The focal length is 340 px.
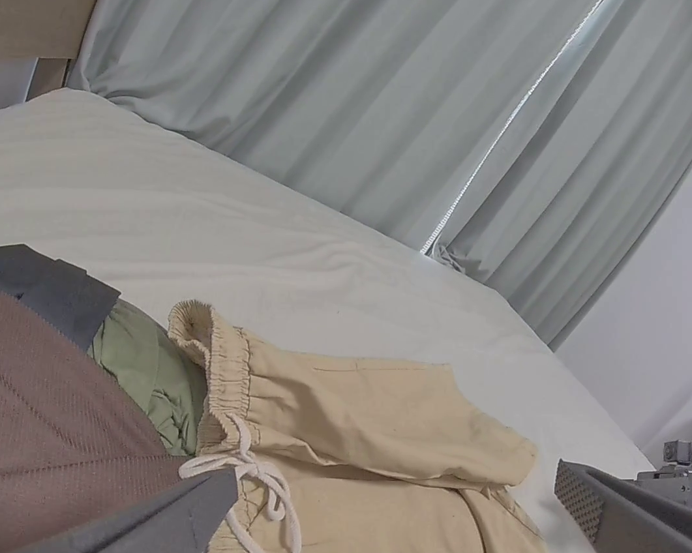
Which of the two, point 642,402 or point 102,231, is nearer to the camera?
point 102,231

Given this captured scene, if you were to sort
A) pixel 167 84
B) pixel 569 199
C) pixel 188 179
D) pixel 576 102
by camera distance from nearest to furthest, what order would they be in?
pixel 188 179 < pixel 167 84 < pixel 576 102 < pixel 569 199

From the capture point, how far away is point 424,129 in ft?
3.805

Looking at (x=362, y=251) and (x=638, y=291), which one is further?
(x=638, y=291)

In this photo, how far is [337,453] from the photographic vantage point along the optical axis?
0.807 feet

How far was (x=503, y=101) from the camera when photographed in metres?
1.142

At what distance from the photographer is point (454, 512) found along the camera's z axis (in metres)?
0.286

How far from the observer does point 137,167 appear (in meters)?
0.605

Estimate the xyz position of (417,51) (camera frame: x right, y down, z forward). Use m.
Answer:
(0.217, -0.754, 1.001)

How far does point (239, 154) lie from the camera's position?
1.079 m

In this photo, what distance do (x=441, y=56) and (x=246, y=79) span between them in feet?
2.117

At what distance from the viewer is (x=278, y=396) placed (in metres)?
0.248

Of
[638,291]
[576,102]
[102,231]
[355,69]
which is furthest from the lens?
[638,291]

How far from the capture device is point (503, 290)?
1.708 meters

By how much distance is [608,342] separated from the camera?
1766mm

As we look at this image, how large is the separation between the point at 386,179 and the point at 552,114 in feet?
2.577

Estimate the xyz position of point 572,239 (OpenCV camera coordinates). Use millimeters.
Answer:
(1209, -219, 1577)

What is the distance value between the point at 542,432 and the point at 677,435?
193.3cm

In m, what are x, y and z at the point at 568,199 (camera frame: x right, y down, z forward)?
(1.101, -0.405, 1.461)

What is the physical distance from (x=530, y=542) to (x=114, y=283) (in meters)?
0.557

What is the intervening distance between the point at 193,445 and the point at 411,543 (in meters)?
0.206

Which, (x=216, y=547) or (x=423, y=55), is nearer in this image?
(x=216, y=547)

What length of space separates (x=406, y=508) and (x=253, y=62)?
1.119 m
